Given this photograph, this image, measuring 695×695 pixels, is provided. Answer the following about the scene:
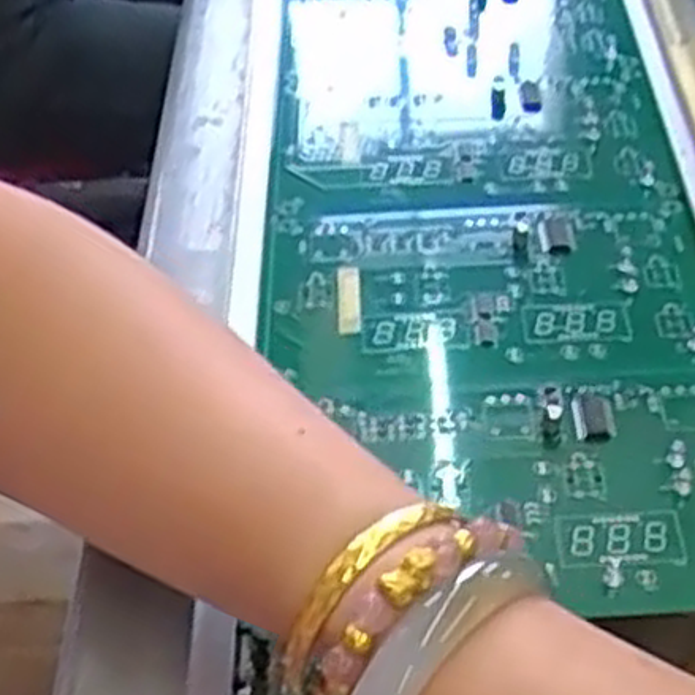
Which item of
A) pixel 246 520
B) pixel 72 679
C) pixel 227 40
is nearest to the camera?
pixel 246 520

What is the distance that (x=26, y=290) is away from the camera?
0.312 metres

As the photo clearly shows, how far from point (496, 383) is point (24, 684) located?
482mm

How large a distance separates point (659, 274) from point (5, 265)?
244 millimetres

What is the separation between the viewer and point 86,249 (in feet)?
1.075

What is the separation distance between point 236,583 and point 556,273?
0.722ft

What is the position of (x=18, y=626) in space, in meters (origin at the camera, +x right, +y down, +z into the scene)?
(-0.205, 0.175, 0.730)

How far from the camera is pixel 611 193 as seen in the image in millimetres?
485

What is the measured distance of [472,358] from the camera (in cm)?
41.9

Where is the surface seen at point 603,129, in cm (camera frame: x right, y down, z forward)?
(11.4, -9.6, 51.5)

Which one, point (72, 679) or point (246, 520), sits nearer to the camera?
point (246, 520)

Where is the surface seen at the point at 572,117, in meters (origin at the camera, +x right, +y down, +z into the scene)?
(0.103, -0.103, 0.532)

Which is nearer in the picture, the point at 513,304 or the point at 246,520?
the point at 246,520

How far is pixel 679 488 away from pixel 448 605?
157mm

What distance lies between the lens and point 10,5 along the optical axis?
106.9 cm

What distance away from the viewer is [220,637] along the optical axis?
0.330 m

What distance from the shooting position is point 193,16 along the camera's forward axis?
0.606 metres

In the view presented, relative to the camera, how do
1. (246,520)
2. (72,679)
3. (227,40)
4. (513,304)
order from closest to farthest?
(246,520) < (72,679) < (513,304) < (227,40)

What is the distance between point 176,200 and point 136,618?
0.203 m

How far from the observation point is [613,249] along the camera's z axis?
0.450 metres

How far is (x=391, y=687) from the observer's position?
0.229 m

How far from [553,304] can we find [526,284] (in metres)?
0.017

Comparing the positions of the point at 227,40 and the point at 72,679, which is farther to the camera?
the point at 227,40
